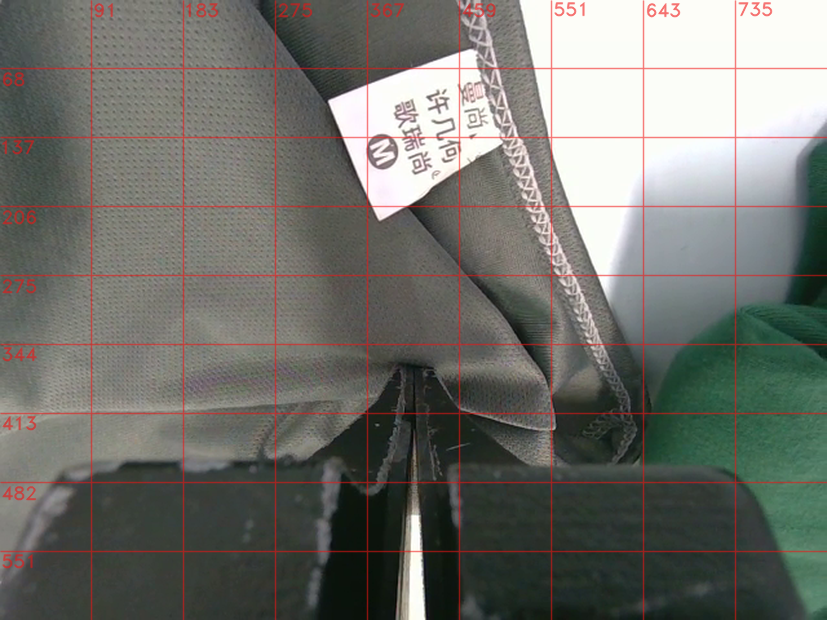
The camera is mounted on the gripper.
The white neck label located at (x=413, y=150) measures 1.2 inches across.
